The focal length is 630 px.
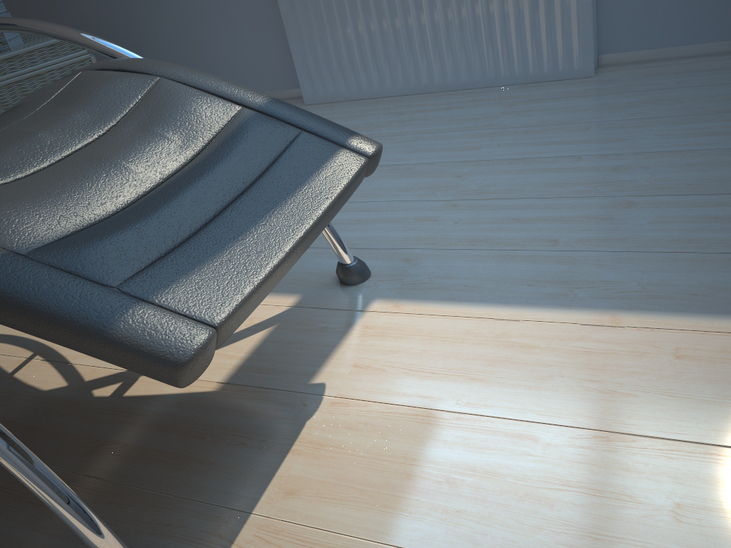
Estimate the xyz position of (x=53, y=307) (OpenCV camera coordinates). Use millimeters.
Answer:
(-345, 37, 700)

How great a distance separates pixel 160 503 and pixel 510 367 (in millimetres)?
605

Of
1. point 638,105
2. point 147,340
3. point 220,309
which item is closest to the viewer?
point 147,340

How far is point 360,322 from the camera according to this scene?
128cm

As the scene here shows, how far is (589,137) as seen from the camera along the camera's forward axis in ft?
5.97

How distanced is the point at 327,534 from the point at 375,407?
25cm

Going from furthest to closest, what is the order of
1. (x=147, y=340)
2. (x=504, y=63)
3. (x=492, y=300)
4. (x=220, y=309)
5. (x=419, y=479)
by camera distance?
1. (x=504, y=63)
2. (x=492, y=300)
3. (x=419, y=479)
4. (x=220, y=309)
5. (x=147, y=340)

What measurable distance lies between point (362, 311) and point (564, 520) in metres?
0.61

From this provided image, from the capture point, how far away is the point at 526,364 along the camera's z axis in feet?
3.51

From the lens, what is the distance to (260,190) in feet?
3.21

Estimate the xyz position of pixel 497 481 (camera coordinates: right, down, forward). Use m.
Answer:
(0.18, 0.29, 0.88)

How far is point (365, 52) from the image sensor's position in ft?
8.30

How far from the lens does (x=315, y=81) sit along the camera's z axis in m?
2.69

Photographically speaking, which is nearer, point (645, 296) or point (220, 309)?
point (220, 309)

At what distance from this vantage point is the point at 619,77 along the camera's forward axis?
220 centimetres

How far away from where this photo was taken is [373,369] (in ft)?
3.76

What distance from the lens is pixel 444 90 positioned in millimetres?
2498

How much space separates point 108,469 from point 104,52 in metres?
0.85

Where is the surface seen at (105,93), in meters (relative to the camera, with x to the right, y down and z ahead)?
(-0.47, -0.32, 1.14)

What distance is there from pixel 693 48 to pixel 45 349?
2241 mm

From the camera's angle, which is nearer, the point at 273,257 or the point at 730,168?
the point at 273,257

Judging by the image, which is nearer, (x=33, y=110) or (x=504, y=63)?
(x=33, y=110)

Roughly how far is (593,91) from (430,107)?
1.88 feet
